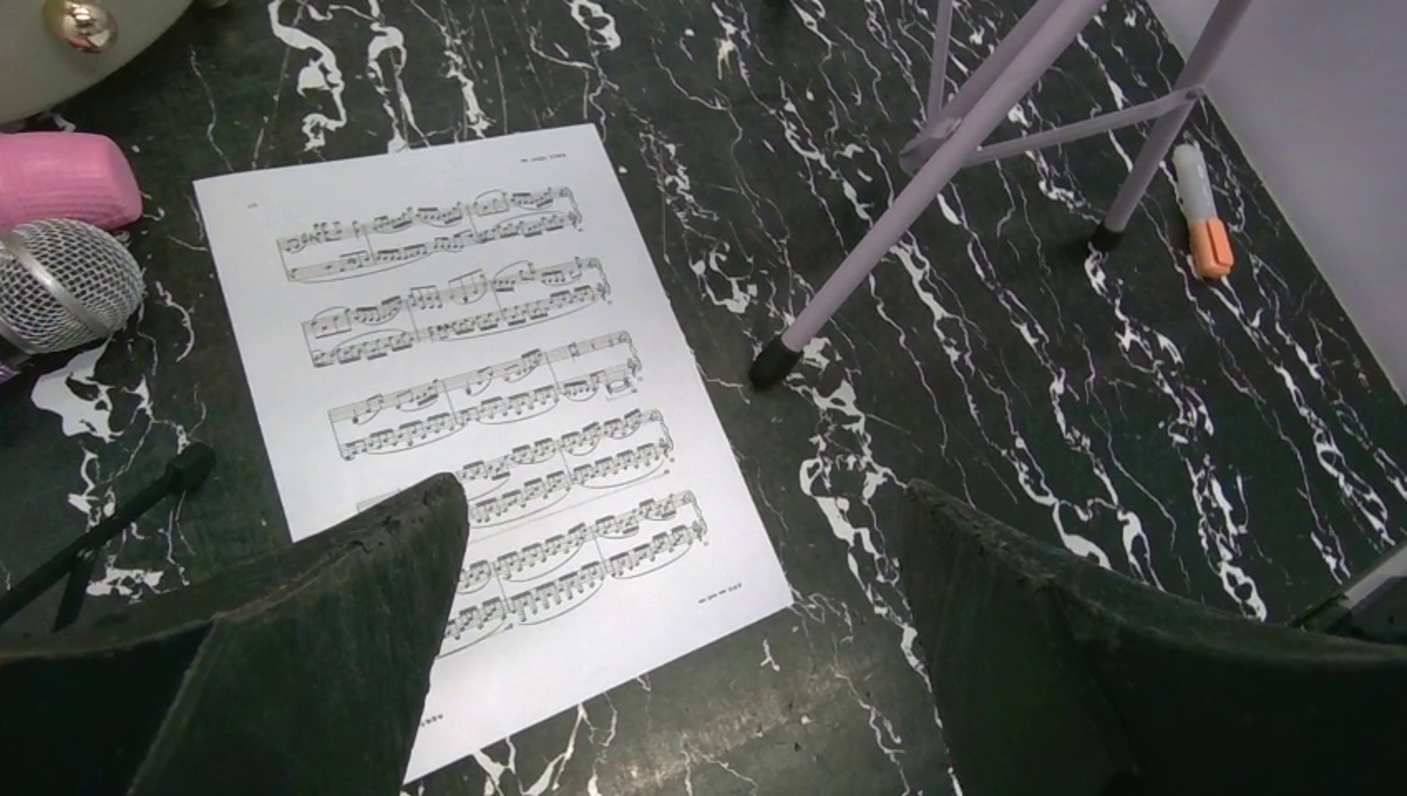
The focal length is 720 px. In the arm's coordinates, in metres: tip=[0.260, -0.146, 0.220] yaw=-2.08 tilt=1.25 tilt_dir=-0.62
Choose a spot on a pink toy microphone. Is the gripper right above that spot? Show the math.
Pink toy microphone: pixel (65, 173)
Spot straight below the gripper: (546, 589)
Offset right in the image ≈ -0.213 m
Offset up in the image ≈ 0.154 m
Image right, in the arm's axes = (cos(yaw), sin(yaw)) = (cos(-2.08), sin(-2.08)) = (-0.487, -0.873)
Image up, in the arm's axes = (-sin(yaw), cos(yaw)) = (0.873, -0.487)
Move = offset right × image right + offset up × image up = -0.213 × (-0.487, -0.873) + 0.154 × (0.873, -0.487) = (0.238, 0.111) m
Goal = tip + move = (0.260, -0.146) + (0.238, 0.111) = (0.498, -0.035) m
Distance to move = √(0.238² + 0.111²) = 0.263 m
Lined up (within 0.02 m)? 0.263 ≥ 0.02, so no
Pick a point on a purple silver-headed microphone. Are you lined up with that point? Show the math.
Purple silver-headed microphone: pixel (70, 274)
Spot straight below the gripper: (546, 589)
Offset right in the image ≈ -0.197 m
Offset up in the image ≈ 0.107 m
Image right, in the arm's axes = (cos(yaw), sin(yaw)) = (cos(-2.08), sin(-2.08)) = (-0.487, -0.873)
Image up, in the arm's axes = (-sin(yaw), cos(yaw)) = (0.873, -0.487)
Move = offset right × image right + offset up × image up = -0.197 × (-0.487, -0.873) + 0.107 × (0.873, -0.487) = (0.189, 0.120) m
Goal = tip + move = (0.260, -0.146) + (0.189, 0.120) = (0.449, -0.026) m
Distance to move = √(0.189² + 0.120²) = 0.224 m
Lined up (within 0.02 m)? 0.224 ≥ 0.02, so no
